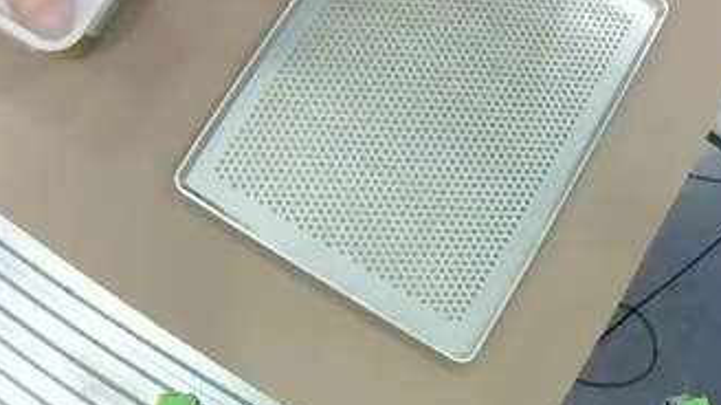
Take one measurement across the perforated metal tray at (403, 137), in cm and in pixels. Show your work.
Real size ≈ 30.8 cm
Edge pixels: (287, 9), (571, 187)
Size in the image = √((571 - 287)² + (187 - 9)²) = 335 px
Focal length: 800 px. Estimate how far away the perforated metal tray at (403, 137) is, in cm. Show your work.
Distance = focal length · real size / size in the image = 800 · 30.8 / 335 = 73.6 cm
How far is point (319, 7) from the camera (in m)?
0.72
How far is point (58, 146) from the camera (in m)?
0.67
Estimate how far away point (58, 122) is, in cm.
67.4
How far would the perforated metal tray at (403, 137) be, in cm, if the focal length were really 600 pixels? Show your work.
Distance = focal length · real size / size in the image = 600 · 30.8 / 335 = 55.2 cm
